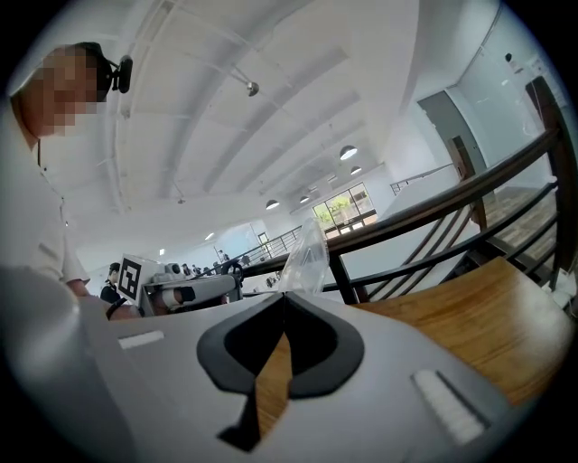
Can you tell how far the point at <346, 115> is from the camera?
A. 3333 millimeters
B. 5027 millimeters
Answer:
A. 3333 millimeters
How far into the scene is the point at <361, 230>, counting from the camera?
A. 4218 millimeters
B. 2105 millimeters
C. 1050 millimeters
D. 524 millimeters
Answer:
D. 524 millimeters
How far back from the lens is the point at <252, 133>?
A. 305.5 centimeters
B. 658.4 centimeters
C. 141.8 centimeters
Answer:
A. 305.5 centimeters
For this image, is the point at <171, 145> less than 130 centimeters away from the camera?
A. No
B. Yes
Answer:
A. No
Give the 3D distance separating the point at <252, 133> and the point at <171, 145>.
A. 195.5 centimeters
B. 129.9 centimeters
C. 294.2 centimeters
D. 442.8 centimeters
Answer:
A. 195.5 centimeters
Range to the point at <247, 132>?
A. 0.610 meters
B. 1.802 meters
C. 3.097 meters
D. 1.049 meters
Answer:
C. 3.097 meters
